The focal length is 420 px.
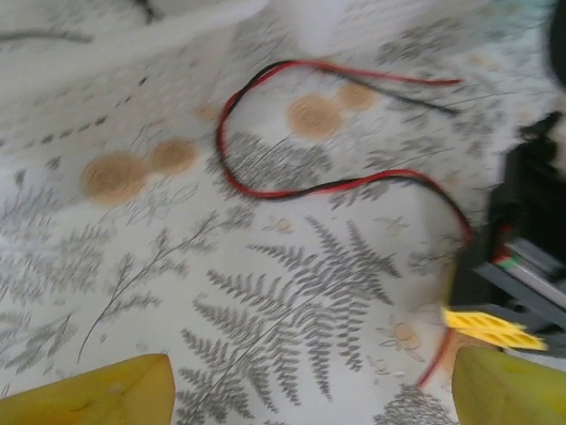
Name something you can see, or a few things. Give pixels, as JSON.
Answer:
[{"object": "red cable", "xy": [279, 194]}, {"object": "black cable", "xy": [410, 101]}]

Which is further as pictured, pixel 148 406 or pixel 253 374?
pixel 253 374

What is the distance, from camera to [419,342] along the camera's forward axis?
24.4 cm

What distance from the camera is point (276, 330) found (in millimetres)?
243

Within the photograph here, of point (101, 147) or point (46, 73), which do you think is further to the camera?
point (101, 147)

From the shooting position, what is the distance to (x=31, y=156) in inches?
10.26

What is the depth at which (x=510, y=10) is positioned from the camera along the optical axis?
38.8 centimetres

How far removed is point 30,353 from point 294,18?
259mm

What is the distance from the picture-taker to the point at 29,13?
333 millimetres

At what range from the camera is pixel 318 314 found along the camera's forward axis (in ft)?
0.81

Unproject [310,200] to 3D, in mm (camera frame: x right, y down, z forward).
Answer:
(19, -8, 282)

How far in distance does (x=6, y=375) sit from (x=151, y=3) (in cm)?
28.5

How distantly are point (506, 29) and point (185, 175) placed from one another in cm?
32.1

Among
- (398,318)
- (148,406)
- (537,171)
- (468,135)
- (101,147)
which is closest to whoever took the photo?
(148,406)

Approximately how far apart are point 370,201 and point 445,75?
14.4cm

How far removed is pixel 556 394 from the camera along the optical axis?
0.07m

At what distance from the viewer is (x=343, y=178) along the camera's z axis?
29.1 cm

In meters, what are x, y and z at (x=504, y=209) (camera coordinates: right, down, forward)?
(0.092, -0.001, 0.168)
